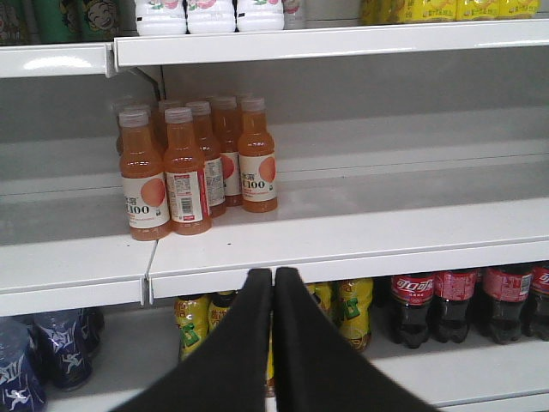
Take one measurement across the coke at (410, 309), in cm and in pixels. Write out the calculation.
Actual size ≈ 6.5 cm
Endpoints: (392, 309), (427, 310)
Size in the image = √((427 - 392)² + (310 - 309)²) = 35 px
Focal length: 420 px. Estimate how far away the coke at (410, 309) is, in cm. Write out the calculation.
Distance = focal length × actual size / size in the image = 420 × 6.5 / 35 = 78.0 cm
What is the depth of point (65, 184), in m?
0.864
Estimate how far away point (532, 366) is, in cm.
79.0
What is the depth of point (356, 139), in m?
0.910
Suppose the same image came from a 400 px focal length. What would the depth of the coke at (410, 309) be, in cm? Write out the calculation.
Distance = focal length × actual size / size in the image = 400 × 6.5 / 35 = 74.3 cm
